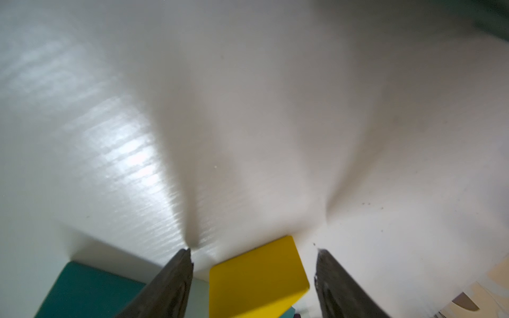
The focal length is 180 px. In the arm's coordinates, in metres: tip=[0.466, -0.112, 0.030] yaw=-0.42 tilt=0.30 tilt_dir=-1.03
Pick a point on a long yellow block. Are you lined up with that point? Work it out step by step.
Long yellow block: pixel (258, 283)
Going straight down, the gripper lands at: (248, 236)
Gap right in the image ≈ 0.000 m
Gap up in the image ≈ -0.011 m
Image right, in the arm's axes = (cos(yaw), sin(yaw)) = (cos(-0.42), sin(-0.42)) = (0.913, -0.408)
Image up, in the arm's axes = (-sin(yaw), cos(yaw)) = (0.408, 0.913)
Move = gap right × image right + gap up × image up = 0.000 × (0.913, -0.408) + (-0.011) × (0.408, 0.913) = (-0.004, -0.010) m
Goal = tip + move = (0.466, -0.112) + (-0.004, -0.010) = (0.462, -0.122) m
Length of the move = √((-0.004)² + (-0.010)²) = 0.011 m
Lined up (within 0.02 m)? 0.011 < 0.02, so yes
